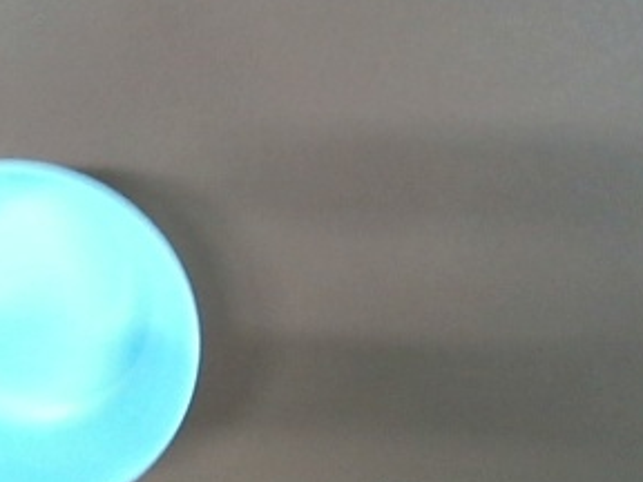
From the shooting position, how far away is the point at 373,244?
1.055 ft

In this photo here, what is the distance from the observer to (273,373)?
328 mm

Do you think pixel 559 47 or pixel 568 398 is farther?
pixel 568 398

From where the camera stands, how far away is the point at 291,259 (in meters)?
0.32

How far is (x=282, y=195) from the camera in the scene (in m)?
0.31

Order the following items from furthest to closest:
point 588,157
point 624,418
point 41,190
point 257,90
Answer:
point 624,418
point 588,157
point 257,90
point 41,190

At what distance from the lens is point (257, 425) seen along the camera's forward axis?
331 mm

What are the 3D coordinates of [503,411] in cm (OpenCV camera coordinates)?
(6.7, 6.4, 34.4)

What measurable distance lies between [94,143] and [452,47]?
0.426 ft

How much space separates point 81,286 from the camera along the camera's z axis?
11.77 inches

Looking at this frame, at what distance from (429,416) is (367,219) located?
8.0cm

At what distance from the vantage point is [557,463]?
0.35m

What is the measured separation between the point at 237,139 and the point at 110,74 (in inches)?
1.98

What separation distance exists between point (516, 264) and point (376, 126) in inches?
2.89

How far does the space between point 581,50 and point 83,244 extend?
0.19 metres

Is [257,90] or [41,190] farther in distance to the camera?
[257,90]

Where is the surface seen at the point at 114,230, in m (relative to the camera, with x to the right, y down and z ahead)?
(-0.070, -0.003, 0.285)

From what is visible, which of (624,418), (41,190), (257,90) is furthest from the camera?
(624,418)

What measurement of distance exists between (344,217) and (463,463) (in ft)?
0.35

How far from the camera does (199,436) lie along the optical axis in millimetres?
329

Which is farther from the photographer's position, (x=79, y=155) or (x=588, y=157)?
(x=588, y=157)

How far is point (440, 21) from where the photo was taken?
1.006 feet

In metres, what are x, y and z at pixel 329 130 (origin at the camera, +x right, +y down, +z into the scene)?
(0.002, -0.039, 0.309)
